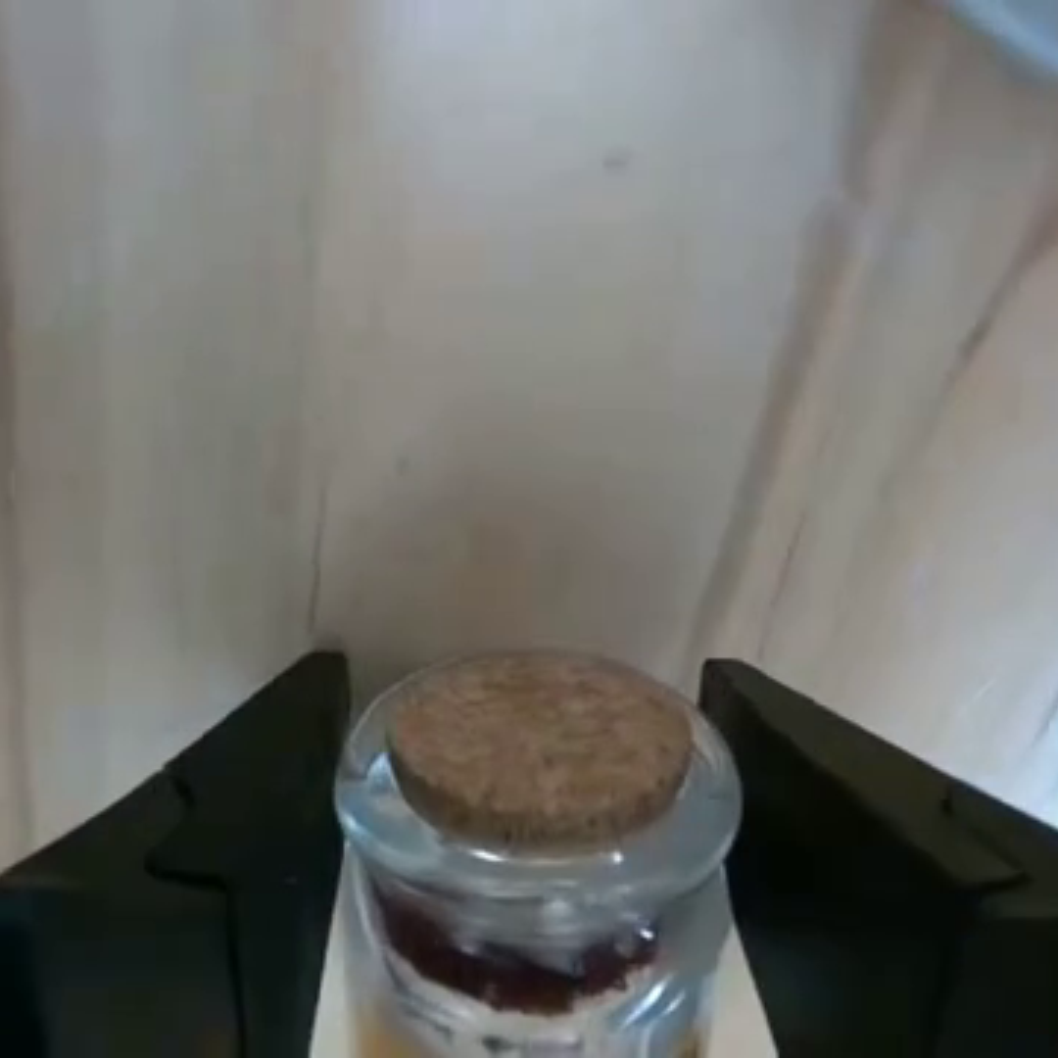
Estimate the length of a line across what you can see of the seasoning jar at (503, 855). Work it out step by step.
Actual span ≈ 3.1 cm
Endpoints: (351, 855), (724, 855)
Span in pixels = 724 - 351 = 373 px
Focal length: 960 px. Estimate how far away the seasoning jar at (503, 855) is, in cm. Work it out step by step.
Depth = focal length · actual span / span in pixels = 960 · 3.1 / 373 = 8.0 cm
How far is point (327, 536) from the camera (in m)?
0.09
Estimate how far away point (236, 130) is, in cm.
7.6
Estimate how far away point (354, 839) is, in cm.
8.1
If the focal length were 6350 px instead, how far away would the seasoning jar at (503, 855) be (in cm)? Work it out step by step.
Depth = focal length · actual span / span in pixels = 6350 · 3.1 / 373 = 52.8 cm
